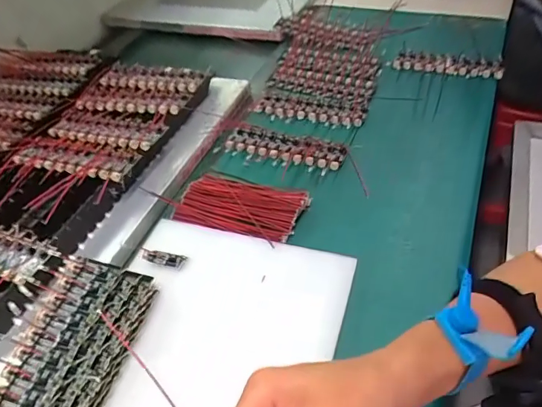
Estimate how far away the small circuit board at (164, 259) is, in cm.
42.6
